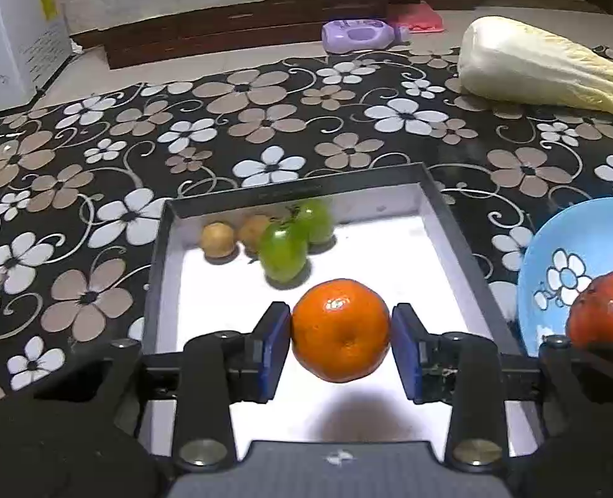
depth to the spot at pixel column 200, row 372: 0.091 meters
the spot at pixel column 324, row 270 depth (from camera): 0.292 meters
line length the spot at pixel column 127, row 83 to the spot at pixel column 200, row 372: 1.758 meters
the spot at pixel column 232, row 319 distance to camera: 0.272 meters
the spot at pixel column 78, row 139 camera distance: 0.442 meters
camera depth of the spot at pixel column 211, row 294: 0.287 meters
further back: the spot at pixel column 127, row 83 or the spot at pixel column 255, row 84: the spot at pixel column 127, row 83
